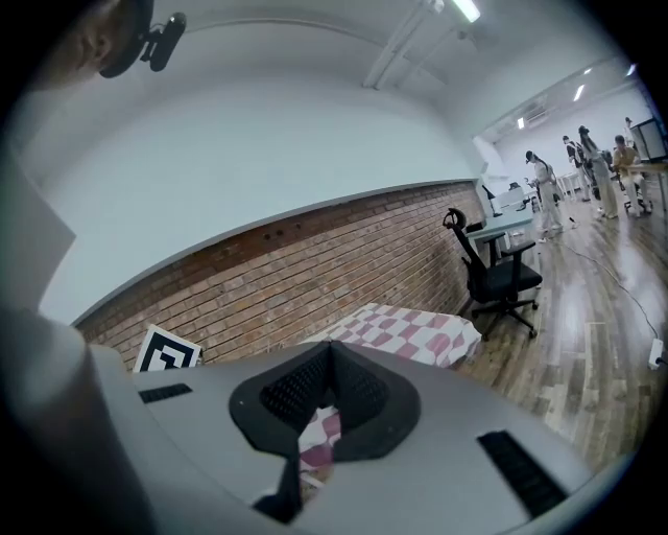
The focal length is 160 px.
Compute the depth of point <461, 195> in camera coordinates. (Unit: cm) 172.2 centimeters.
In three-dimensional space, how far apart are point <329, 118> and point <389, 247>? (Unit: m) 1.083 meters.
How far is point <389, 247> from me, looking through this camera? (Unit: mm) 1123 millimeters.
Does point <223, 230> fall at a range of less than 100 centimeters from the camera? Yes.
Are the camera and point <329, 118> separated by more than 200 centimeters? No.
